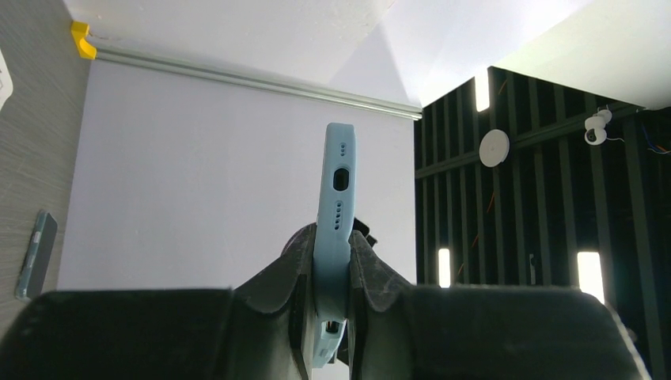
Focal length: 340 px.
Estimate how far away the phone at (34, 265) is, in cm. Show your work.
Physical span ~ 14.8 cm
Edge pixels: (25, 300), (50, 214)
Span in pixels = sqrt((50 - 25)**2 + (300 - 214)**2) = 90 px
Distance = focal length * physical span / span in pixels = 340 * 14.8 / 90 = 55.9 cm
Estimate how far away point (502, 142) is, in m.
2.137
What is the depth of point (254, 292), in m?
0.078
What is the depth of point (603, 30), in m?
0.831
